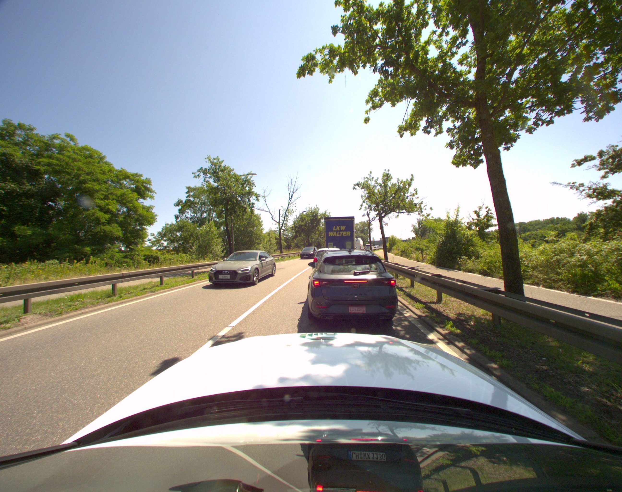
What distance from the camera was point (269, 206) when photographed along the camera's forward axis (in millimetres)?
26756

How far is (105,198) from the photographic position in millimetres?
18901

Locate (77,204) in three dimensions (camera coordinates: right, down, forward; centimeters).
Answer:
(-1813, -299, 1775)

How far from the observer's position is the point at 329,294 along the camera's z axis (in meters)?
3.95

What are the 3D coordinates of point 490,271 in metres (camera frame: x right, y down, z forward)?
(6.93, 1.04, 9.22)

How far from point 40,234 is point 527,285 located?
25.8 m

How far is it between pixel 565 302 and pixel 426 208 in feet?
34.8

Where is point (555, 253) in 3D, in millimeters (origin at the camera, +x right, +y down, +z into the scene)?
(7313, 271, 7089)

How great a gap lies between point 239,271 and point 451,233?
446 inches

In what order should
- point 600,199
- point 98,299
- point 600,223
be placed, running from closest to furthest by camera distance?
point 98,299 → point 600,223 → point 600,199

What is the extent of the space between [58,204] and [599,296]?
33534mm

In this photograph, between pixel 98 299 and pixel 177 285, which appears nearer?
pixel 98 299

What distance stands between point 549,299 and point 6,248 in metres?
26.0

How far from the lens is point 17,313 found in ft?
15.9

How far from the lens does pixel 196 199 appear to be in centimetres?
4258

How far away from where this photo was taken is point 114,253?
17999 millimetres

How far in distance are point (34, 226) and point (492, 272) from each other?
1055 inches

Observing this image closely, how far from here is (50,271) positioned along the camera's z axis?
1351cm

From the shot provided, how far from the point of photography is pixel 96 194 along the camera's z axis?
17530 millimetres

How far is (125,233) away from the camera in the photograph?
2038 cm

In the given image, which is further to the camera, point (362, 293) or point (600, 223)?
point (600, 223)

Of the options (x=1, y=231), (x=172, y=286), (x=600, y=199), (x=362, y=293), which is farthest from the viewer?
(x=1, y=231)

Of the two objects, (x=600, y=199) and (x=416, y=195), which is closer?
(x=600, y=199)
